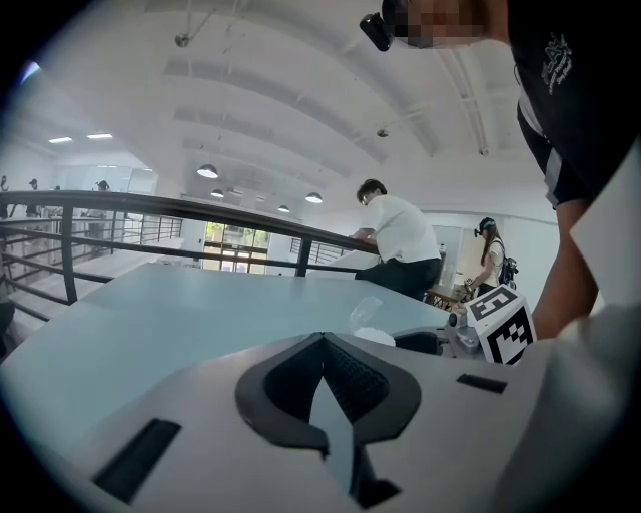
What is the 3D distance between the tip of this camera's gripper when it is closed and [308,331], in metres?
0.242

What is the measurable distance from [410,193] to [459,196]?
1.134m

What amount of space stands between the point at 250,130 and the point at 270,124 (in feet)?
1.935

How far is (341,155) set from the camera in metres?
3.942

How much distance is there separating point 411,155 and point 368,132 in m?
1.276

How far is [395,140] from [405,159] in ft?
2.083

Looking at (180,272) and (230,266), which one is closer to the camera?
(180,272)

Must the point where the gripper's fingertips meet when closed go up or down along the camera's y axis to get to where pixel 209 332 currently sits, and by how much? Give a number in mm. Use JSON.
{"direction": "down", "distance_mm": 83}

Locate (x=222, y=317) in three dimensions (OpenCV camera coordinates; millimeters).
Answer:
(-217, 130, 284)

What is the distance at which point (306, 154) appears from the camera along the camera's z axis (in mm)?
3995

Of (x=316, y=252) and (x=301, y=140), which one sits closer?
(x=301, y=140)

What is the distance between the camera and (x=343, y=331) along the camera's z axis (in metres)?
0.346

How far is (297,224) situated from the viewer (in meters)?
0.846

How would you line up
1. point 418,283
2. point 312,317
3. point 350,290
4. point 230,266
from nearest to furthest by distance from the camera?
point 312,317 → point 350,290 → point 418,283 → point 230,266

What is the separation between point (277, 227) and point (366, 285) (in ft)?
2.018

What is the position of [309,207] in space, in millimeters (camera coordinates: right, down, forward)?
(-534, -2157, 6369)

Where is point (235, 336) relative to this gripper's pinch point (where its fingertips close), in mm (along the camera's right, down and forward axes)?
(-167, 92, 129)

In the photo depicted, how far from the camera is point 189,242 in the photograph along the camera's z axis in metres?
5.039

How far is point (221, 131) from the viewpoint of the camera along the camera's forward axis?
9.514 ft

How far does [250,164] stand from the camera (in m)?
4.361

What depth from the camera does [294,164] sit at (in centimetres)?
458.2

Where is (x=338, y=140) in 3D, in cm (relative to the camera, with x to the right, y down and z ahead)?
(41.0, -305.2, 337.0)

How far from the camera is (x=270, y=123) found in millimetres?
2936

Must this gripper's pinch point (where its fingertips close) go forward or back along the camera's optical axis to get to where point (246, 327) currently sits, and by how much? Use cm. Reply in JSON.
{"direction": "forward", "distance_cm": 16.7}

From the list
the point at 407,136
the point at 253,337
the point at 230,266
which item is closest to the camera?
the point at 253,337

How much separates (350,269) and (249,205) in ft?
20.598

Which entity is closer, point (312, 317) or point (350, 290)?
point (312, 317)
